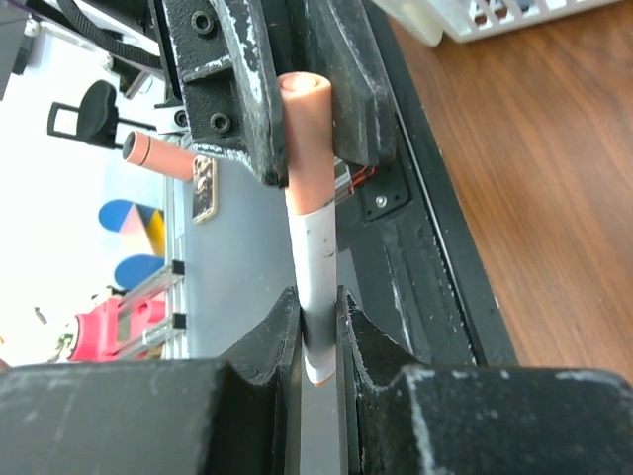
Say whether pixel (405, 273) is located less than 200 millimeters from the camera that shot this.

No.

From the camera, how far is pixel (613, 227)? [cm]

31.6 centimeters.

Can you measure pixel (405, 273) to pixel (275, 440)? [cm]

38.9 centimeters.

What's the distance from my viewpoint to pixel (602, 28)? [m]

0.353 meters.

